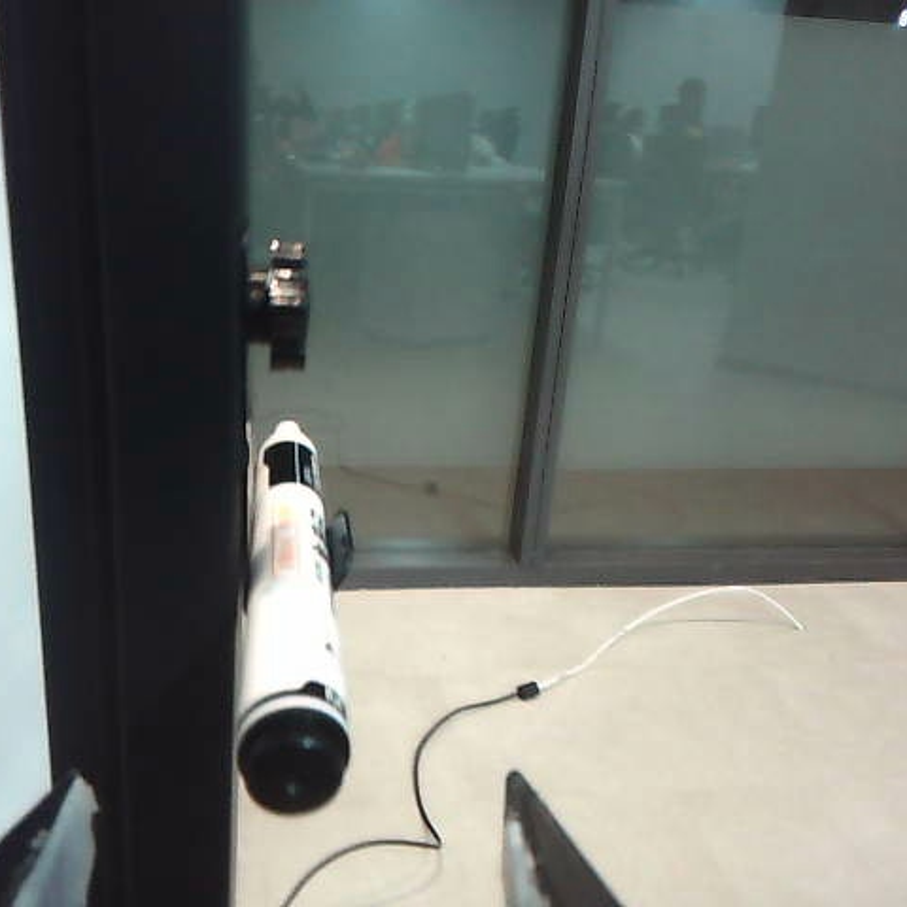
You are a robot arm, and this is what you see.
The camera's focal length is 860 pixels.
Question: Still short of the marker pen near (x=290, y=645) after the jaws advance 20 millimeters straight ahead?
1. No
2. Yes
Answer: 2.

